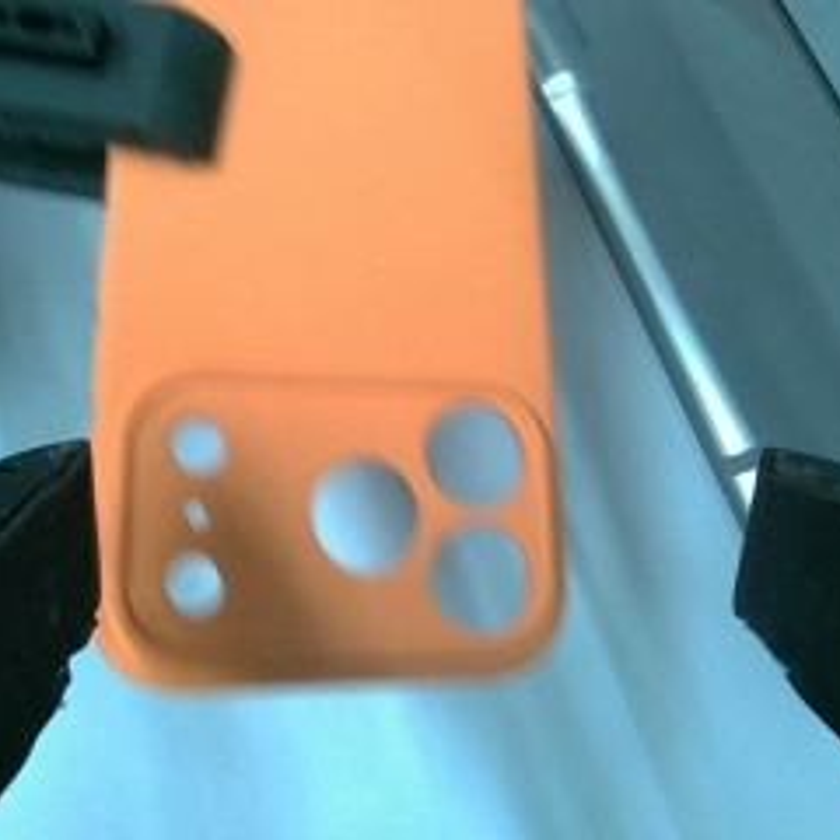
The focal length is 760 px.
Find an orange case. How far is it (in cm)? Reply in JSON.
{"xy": [323, 313], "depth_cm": 12.1}
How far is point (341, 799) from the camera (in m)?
0.181
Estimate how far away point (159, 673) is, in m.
0.106
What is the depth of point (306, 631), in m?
0.111
